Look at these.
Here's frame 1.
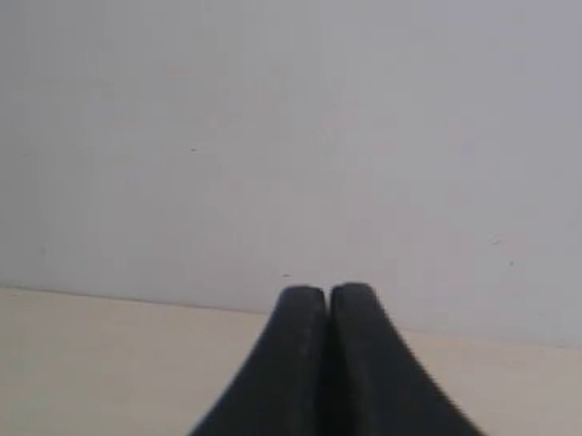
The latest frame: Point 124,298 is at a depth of 832mm.
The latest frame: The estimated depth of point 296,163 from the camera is 743mm.
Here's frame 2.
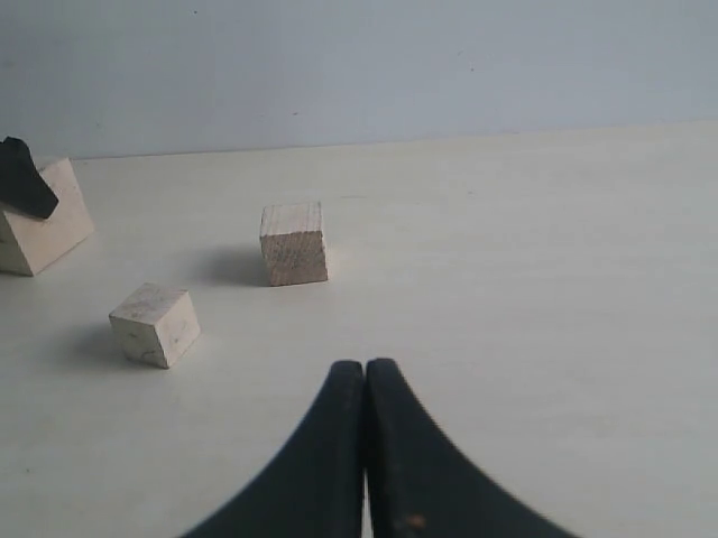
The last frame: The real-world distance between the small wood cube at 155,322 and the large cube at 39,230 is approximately 212mm.
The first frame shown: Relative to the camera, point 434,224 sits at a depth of 741mm.
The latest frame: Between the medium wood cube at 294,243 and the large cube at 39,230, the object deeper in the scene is the large cube.
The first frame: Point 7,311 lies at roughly 807mm from the camera.
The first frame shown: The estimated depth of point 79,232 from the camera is 813mm.
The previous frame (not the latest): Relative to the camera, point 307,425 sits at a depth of 84mm.
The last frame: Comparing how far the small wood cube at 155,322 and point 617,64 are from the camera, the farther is point 617,64.
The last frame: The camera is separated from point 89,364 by 395mm.
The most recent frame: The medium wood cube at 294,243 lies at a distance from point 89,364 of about 169mm.
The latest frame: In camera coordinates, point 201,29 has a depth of 630mm.
